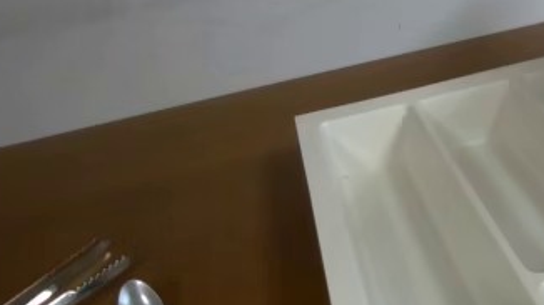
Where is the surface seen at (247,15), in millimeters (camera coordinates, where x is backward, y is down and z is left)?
(-595, -147, 24)

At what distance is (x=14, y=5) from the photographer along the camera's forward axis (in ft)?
1.93

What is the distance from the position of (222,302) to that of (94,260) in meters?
0.12

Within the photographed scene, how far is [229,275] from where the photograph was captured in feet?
1.23

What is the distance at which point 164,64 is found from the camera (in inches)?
24.39

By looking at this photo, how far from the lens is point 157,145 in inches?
22.32

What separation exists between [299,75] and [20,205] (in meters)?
0.31

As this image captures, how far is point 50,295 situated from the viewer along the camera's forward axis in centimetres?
38.6

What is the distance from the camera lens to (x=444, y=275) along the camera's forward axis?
0.32 m

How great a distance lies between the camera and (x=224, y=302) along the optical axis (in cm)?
35.3

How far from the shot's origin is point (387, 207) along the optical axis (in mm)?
389

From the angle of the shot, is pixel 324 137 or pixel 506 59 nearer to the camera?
pixel 324 137

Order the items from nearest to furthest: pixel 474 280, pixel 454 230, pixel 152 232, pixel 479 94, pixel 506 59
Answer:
pixel 474 280, pixel 454 230, pixel 479 94, pixel 152 232, pixel 506 59

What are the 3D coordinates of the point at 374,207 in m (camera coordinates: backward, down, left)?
(-0.394, 0.041, -0.076)

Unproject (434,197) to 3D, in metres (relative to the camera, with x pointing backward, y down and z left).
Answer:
(-0.355, 0.030, -0.110)

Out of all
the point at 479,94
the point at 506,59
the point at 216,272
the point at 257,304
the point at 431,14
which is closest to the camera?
the point at 257,304

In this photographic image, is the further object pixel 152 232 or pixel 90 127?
pixel 90 127

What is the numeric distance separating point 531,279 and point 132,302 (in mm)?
227

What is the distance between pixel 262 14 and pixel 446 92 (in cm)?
25.4

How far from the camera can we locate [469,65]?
1.802 ft

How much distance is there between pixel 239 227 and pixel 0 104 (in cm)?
36.6

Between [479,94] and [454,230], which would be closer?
[454,230]
